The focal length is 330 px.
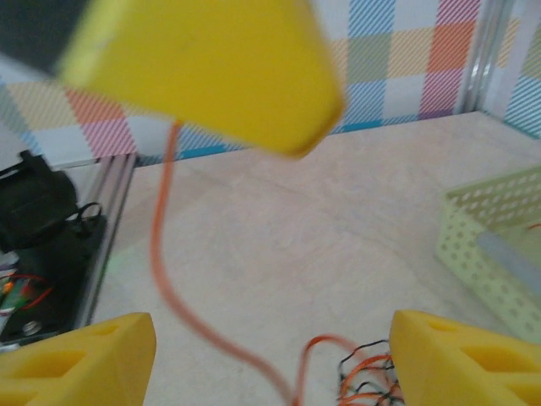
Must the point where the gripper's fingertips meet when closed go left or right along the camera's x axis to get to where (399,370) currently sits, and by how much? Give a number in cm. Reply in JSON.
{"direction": "right", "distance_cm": 3.4}

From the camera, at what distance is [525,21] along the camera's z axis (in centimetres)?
59.1

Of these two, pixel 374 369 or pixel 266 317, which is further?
pixel 266 317

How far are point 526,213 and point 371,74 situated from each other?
0.40m

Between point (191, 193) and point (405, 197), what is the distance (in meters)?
0.32

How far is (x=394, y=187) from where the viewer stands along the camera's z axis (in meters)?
0.49

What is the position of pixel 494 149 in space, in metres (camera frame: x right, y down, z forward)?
(0.387, -0.093, 0.557)

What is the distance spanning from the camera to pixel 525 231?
1.283 ft

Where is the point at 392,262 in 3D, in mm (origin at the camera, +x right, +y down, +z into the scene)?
(143, 66, 377)

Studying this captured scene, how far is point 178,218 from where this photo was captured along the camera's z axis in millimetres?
481

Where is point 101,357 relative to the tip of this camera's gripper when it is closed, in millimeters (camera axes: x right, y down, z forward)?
(-35, -4, -25)

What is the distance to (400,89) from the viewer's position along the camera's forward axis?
0.69 metres

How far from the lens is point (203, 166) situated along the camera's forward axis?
23.67 inches

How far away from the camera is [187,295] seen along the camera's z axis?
0.37 metres

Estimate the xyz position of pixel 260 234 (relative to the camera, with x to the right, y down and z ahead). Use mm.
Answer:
(-8, 40, 437)

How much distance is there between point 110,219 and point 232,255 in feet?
0.69

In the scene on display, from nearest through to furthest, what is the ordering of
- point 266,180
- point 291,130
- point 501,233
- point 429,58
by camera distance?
point 291,130
point 501,233
point 266,180
point 429,58

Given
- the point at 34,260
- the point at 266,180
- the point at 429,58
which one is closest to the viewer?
the point at 34,260

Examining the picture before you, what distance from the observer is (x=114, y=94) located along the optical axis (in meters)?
0.05

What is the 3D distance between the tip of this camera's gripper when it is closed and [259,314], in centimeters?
25.8

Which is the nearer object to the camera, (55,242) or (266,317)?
(266,317)

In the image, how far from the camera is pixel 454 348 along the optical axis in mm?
68

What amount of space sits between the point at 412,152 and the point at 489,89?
289 mm

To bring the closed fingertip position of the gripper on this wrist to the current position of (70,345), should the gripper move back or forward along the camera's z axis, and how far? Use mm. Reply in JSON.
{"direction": "back", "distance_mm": 20}

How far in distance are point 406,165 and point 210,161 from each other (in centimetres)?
33.8

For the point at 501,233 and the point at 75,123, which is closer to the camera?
the point at 501,233

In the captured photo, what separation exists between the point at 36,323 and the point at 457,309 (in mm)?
425
